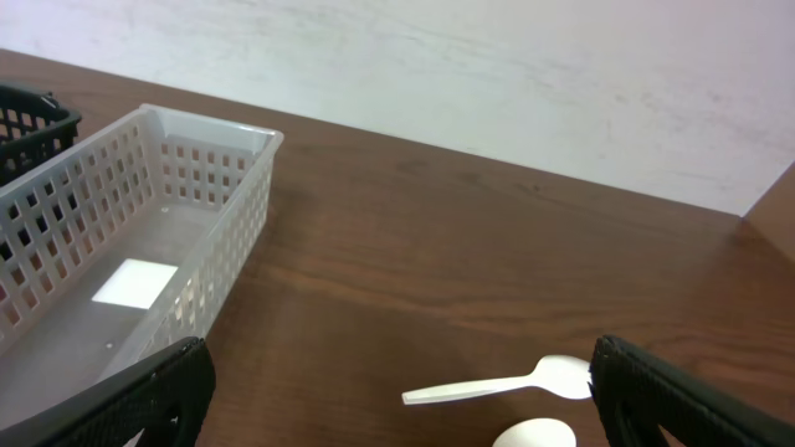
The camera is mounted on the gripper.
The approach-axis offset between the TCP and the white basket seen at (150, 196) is 10.9 in.
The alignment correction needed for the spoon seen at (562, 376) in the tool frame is 5.1 in to the right and 6.5 in down.
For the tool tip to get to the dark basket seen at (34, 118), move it 11.4 in to the left, 0.5 in up and 9.9 in forward.
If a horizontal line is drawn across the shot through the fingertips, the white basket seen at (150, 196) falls above it.
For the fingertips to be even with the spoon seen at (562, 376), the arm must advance 6.3 in.
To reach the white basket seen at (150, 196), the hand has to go left.
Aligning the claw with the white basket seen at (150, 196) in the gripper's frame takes 9.0 in to the left and 2.5 in down.
